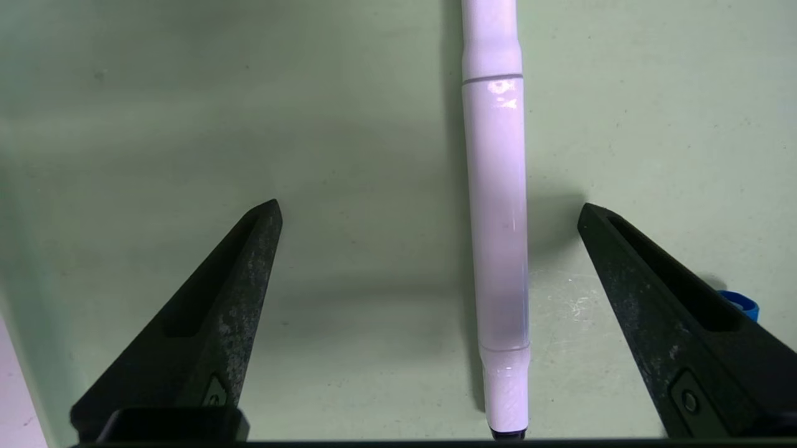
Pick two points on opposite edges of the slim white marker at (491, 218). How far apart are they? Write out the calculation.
True span ~ 1.7 cm
Endpoints: (470, 219), (526, 217)
Span in pixels = sqrt((526 - 470)**2 + (219 - 217)**2) = 56 px
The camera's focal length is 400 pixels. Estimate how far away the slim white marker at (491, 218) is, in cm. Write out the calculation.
Distance = focal length * true span / span in pixels = 400 * 1.7 / 56 = 12.1 cm
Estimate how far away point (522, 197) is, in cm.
11.8
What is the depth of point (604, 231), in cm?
10.6
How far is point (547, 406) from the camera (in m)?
0.15
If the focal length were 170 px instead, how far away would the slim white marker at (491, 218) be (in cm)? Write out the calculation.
Distance = focal length * true span / span in pixels = 170 * 1.7 / 56 = 5.2 cm
